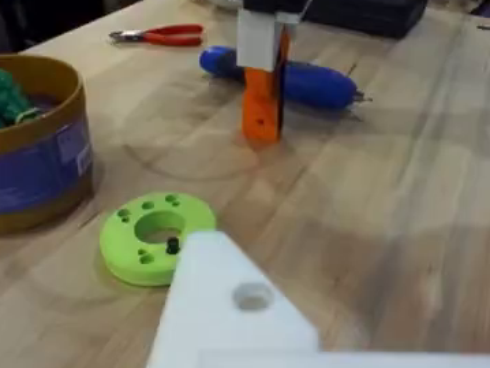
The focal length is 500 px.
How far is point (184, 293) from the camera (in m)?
0.132
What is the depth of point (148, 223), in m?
0.396
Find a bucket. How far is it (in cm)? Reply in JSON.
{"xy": [4, 178], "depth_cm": 35.8}
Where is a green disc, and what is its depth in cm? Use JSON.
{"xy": [141, 260], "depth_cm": 35.9}
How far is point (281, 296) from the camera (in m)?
0.137
